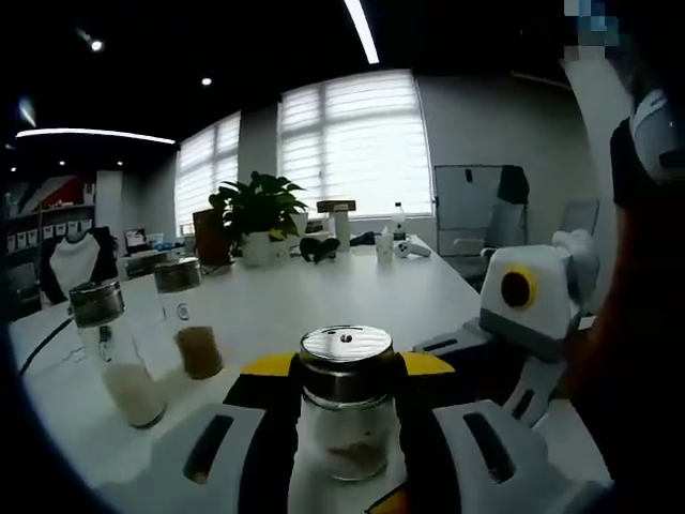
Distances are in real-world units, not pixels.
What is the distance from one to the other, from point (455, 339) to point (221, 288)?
0.556 meters

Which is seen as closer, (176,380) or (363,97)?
(176,380)

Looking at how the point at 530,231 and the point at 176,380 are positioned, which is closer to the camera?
the point at 176,380

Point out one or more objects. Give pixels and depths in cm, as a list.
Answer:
- white desk (321, 305): 39.1 cm
- plant (255, 209): 76.5 cm
- seasoning bottle (345, 412): 8.2 cm

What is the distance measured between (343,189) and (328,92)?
1255 millimetres

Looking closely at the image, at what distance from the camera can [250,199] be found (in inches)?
29.57

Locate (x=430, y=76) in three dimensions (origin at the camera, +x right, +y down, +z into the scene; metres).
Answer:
(0.895, -1.962, 1.786)

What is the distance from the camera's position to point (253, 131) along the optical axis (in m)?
2.443

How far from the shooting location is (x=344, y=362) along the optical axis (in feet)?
0.266

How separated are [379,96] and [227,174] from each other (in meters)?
2.241

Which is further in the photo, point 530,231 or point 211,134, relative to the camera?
point 211,134

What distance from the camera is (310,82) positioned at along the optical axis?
7.040 feet

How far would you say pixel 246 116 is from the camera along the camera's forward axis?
2.429 meters

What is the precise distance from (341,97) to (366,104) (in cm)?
31.5

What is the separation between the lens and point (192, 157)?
2851mm

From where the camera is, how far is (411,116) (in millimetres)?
2001

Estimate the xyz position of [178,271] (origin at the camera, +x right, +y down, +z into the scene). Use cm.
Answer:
(-15.5, 1.5, 15.9)

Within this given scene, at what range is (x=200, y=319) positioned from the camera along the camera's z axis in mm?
179
